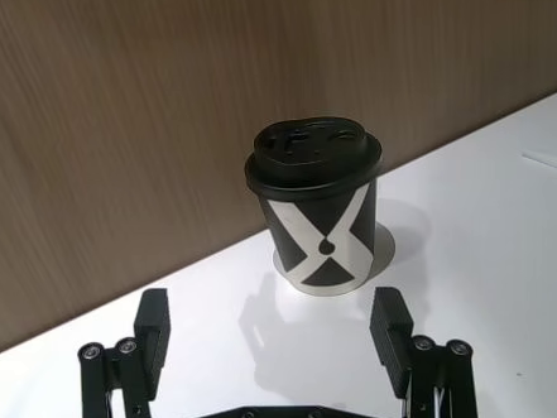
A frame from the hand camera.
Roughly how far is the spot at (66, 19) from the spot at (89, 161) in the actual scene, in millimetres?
94 millimetres
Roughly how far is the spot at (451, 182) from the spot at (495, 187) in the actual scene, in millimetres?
36 millimetres
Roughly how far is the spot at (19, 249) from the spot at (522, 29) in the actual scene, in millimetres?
501 millimetres
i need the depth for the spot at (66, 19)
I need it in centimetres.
30.0 centimetres
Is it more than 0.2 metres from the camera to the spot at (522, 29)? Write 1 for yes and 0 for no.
1
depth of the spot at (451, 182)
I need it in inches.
17.5 inches
